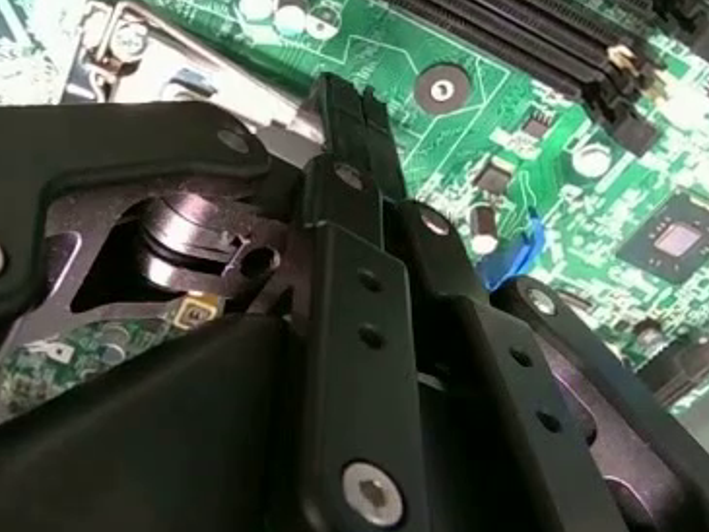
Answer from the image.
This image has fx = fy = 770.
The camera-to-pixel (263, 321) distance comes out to 9.3 centimeters.
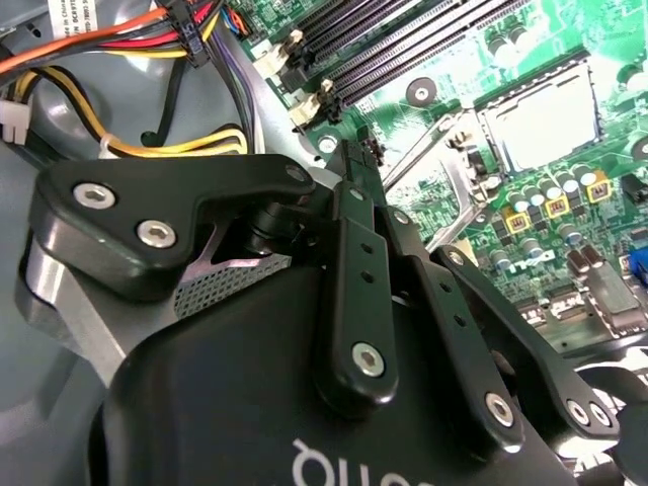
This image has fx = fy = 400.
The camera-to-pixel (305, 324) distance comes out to 7.9 centimeters.
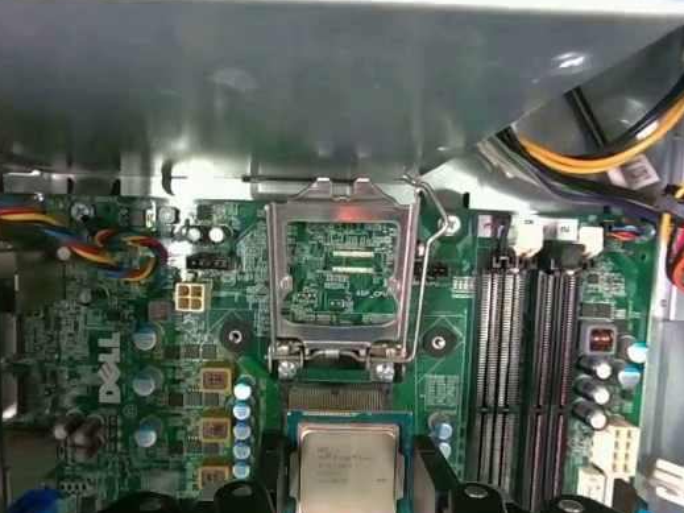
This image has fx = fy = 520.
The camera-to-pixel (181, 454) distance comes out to 18.9 centimeters.
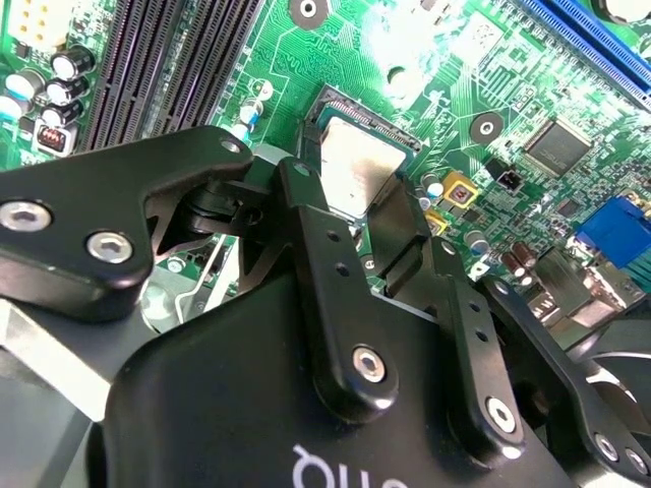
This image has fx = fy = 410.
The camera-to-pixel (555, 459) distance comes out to 8.9 centimeters.
